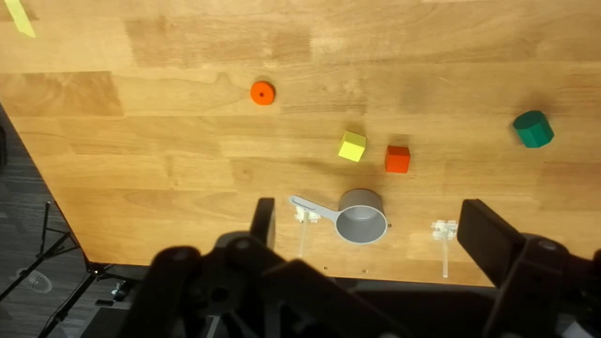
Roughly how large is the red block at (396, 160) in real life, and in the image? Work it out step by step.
True size ≈ 4.0 cm
Edges: (396, 172), (398, 147)
Size in the image = √((398 − 396)² + (172 − 147)²) = 25 px
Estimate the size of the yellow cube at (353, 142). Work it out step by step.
True size ≈ 4.2 cm
Edges: (348, 159), (356, 133)
Size in the image = √((356 − 348)² + (159 − 133)²) = 27 px
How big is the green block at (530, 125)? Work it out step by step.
True size ≈ 5.2 cm
Edges: (524, 113), (542, 145)
Size in the image = √((542 − 524)² + (145 − 113)²) = 37 px
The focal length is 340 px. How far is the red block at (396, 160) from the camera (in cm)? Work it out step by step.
Depth = focal length × true size / size in the image = 340 × 4.0 / 25 = 54.4 cm
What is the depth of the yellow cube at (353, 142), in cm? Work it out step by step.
Depth = focal length × true size / size in the image = 340 × 4.2 / 27 = 52.9 cm
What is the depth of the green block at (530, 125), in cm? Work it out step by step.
Depth = focal length × true size / size in the image = 340 × 5.2 / 37 = 47.8 cm
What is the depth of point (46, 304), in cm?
233.6
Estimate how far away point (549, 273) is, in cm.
9.3
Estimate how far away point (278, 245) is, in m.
0.706
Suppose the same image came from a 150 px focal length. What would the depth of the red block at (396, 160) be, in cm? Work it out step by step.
Depth = focal length × true size / size in the image = 150 × 4.0 / 25 = 24.0 cm
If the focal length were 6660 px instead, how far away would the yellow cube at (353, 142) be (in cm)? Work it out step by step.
Depth = focal length × true size / size in the image = 6660 × 4.2 / 27 = 1036.0 cm
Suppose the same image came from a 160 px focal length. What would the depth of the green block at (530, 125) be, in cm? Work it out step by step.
Depth = focal length × true size / size in the image = 160 × 5.2 / 37 = 22.5 cm
